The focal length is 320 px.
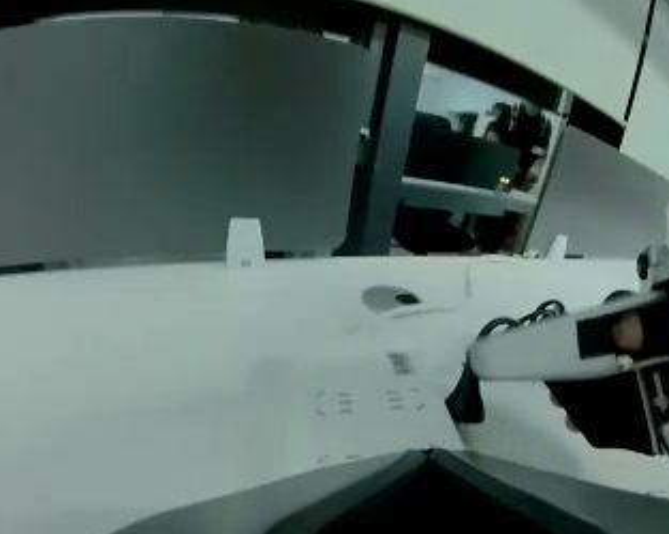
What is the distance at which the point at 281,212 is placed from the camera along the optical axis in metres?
0.38

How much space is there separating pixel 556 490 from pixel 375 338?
0.22 metres

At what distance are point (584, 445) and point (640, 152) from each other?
1296 millimetres

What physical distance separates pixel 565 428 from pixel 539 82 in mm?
915

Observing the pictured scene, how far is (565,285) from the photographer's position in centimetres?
42.6

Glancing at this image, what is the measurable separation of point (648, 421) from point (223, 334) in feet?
0.99

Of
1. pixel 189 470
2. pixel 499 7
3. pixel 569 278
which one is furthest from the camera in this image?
pixel 499 7

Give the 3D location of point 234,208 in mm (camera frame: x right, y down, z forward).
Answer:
(-110, -64, 359)

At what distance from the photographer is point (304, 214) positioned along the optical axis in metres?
0.38

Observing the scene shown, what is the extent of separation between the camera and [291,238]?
39.2cm

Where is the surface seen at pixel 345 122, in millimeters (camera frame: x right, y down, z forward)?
(7, -158, 346)

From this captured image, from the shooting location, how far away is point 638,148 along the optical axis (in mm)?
821

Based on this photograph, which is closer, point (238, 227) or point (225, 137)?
point (225, 137)

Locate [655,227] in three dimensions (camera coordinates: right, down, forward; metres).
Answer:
(0.851, -0.135, 0.598)

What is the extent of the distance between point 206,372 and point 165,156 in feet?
0.71

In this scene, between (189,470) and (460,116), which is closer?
(189,470)

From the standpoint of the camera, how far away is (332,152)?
35.8 cm

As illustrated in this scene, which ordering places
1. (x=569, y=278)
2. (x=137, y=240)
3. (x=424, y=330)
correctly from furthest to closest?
(x=569, y=278) → (x=137, y=240) → (x=424, y=330)

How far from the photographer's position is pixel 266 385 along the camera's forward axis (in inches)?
8.65

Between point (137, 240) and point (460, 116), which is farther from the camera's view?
point (460, 116)

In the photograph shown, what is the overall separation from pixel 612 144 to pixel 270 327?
4.033 feet

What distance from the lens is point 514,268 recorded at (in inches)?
18.65

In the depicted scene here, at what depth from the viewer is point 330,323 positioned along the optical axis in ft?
0.97
